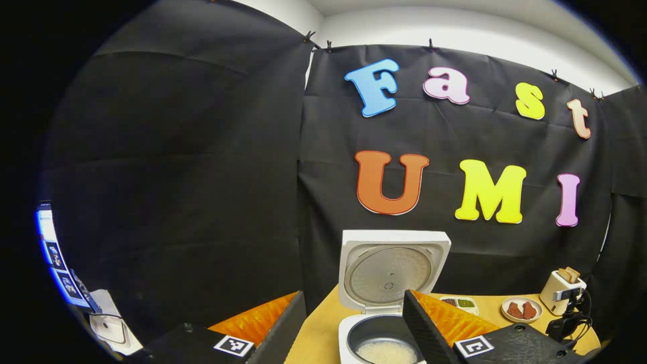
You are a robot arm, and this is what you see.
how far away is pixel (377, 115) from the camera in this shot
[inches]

Roughly 34.7 inches from the viewpoint.

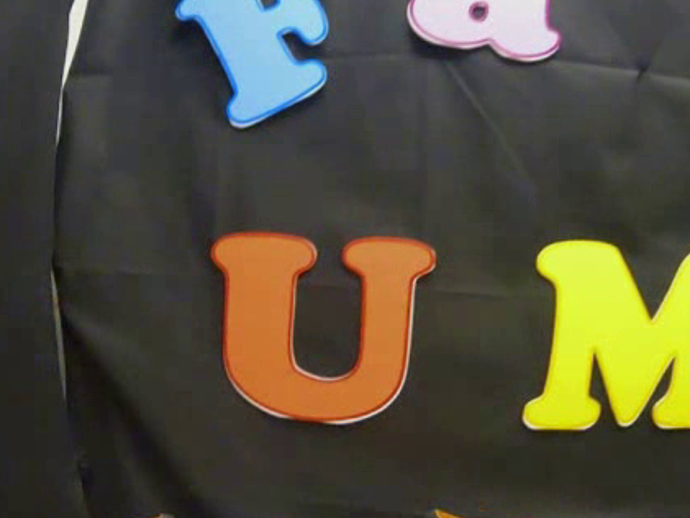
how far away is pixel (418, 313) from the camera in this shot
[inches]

Roughly 27.3 inches from the viewpoint.

